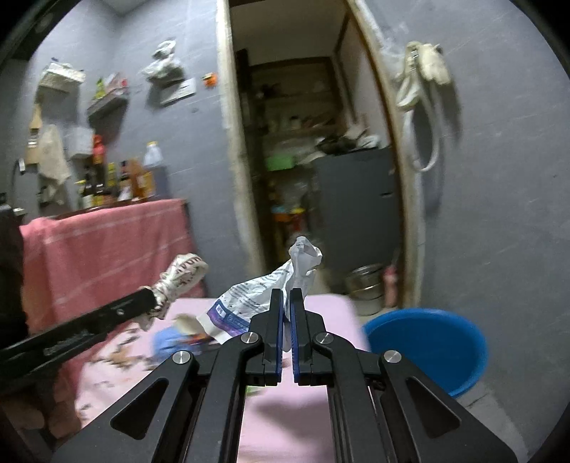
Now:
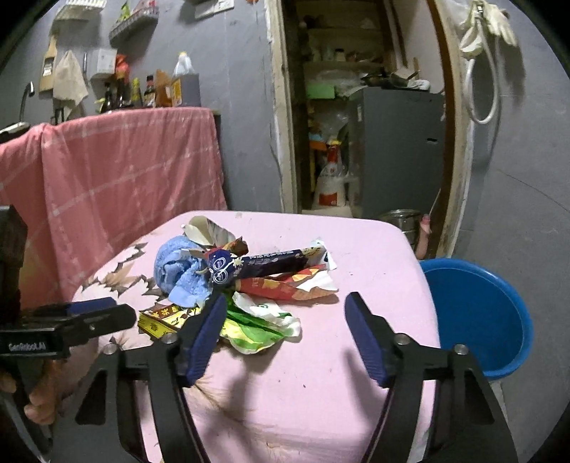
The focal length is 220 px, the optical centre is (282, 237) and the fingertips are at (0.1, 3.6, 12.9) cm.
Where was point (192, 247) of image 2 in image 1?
[181, 337]
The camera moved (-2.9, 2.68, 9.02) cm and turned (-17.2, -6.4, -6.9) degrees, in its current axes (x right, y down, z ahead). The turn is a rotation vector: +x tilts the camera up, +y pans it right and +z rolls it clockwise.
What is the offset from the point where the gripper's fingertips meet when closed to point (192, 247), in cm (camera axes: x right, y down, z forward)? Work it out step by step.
In image 1: (181, 337)
Lens distortion: too large to triangulate
Depth by eye ≈ 19.9 cm
Right of the camera ≈ -8.7 cm
Down from the camera ≈ 0.9 cm
From the fingertips = (right, down, depth) − fingertips = (-8.7, 0.9, 19.9) − (0.1, 3.6, 12.9) = (-8.8, -2.7, 7.0) cm
Is that point where the fingertips would close? no
